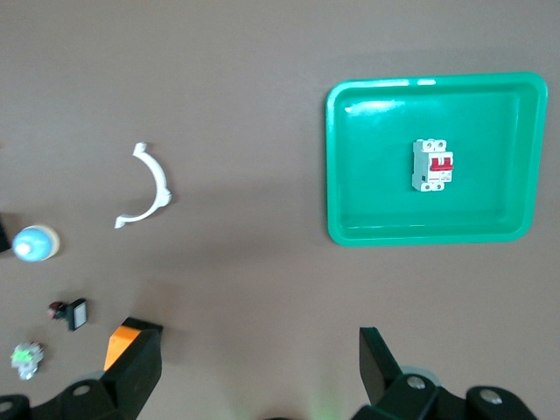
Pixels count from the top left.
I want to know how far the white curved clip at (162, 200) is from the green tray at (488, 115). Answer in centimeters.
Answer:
55.4 centimeters
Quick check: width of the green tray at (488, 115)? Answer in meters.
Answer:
0.336 meters
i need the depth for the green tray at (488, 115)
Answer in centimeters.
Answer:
54.2 centimeters
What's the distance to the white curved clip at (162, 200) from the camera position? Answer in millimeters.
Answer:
573 millimeters
